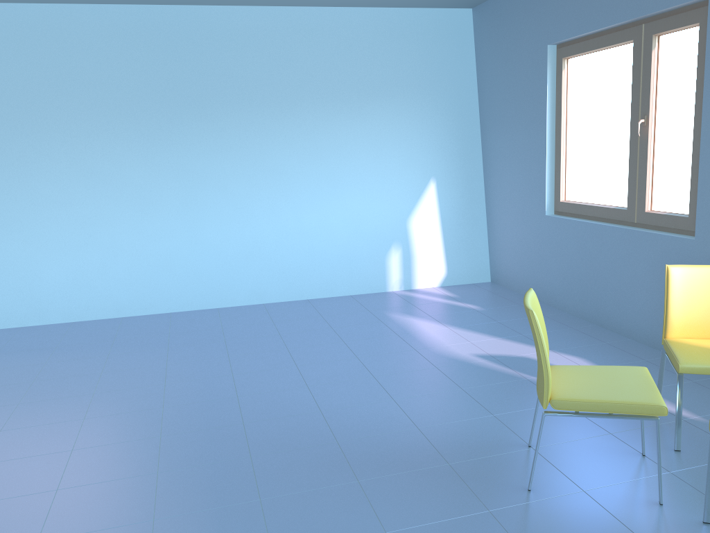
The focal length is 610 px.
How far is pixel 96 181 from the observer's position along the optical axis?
4.91 m

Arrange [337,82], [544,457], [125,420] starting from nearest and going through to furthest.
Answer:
1. [544,457]
2. [125,420]
3. [337,82]

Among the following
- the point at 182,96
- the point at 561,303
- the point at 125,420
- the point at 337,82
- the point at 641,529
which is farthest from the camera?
the point at 337,82

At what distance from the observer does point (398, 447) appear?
2.69 m

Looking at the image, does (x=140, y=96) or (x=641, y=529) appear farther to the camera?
(x=140, y=96)

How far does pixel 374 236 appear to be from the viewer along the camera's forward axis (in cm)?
549

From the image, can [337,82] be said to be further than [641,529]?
Yes

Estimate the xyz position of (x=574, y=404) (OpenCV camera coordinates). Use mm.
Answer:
(788, 496, 2207)

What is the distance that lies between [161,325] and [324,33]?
2806mm

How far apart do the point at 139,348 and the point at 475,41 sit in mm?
3941

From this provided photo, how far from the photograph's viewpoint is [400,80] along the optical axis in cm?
549

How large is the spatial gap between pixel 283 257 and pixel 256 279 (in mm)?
302

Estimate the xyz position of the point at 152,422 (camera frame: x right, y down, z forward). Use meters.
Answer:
(-1.01, 0.78, 3.07)

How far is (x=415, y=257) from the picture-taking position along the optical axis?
5.60 meters

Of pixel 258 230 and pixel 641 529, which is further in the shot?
pixel 258 230

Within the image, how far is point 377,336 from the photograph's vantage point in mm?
4278

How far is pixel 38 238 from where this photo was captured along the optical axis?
4.90 m

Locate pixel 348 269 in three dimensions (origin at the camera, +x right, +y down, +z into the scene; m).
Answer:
(-0.06, 0.03, 5.48)

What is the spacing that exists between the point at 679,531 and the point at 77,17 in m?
5.11

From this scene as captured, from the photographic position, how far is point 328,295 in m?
5.48

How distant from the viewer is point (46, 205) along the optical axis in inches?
192

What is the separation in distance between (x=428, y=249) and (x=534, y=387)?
250cm

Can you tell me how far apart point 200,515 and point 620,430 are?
1.84 metres
